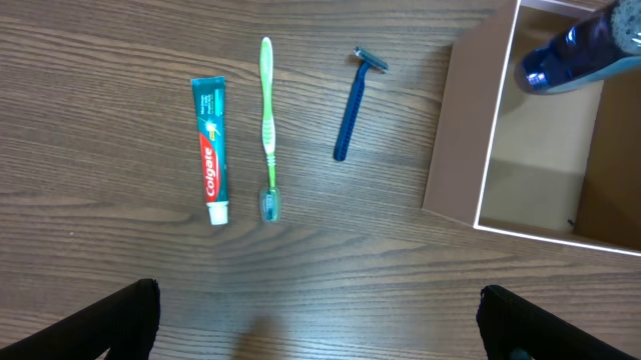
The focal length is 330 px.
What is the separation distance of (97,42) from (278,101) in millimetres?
186

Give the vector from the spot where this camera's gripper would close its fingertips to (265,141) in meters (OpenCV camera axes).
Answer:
(-0.055, -0.073, 0.230)

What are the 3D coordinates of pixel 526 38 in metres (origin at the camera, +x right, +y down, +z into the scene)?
(0.198, -0.138, 0.312)

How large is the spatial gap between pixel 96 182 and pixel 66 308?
13.2cm

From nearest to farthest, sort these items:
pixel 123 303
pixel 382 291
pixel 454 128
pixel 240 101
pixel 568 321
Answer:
pixel 123 303, pixel 454 128, pixel 240 101, pixel 382 291, pixel 568 321

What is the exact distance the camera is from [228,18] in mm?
328

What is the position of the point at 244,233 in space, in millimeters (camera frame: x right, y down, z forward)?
(-80, 55, 339)

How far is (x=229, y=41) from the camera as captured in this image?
329 mm

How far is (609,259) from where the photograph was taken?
38.0cm

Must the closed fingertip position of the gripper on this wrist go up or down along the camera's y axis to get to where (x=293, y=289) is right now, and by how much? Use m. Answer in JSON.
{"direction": "down", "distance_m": 0.082}

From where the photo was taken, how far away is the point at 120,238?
327 millimetres

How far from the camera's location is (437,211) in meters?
0.317

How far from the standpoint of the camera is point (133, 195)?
32.6 cm

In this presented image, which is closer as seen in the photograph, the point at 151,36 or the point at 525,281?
the point at 151,36

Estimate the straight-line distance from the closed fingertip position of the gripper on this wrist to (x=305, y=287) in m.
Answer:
0.265

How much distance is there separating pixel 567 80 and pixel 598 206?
157 mm

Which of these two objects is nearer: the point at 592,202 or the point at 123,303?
the point at 123,303

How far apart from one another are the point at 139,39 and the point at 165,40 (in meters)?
0.025

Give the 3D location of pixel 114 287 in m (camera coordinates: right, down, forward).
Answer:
(-0.211, 0.109, 0.329)

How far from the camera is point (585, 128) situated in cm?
36.8

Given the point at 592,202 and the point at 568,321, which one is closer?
the point at 592,202

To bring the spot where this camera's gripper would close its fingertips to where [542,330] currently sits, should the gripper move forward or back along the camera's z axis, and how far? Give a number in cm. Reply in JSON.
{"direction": "back", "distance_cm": 2.6}

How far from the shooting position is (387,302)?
357 mm

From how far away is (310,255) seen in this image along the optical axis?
0.346 meters

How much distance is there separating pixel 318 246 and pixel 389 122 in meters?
0.152

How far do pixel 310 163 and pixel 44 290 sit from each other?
0.972 ft

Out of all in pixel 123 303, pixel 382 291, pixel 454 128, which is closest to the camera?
pixel 123 303
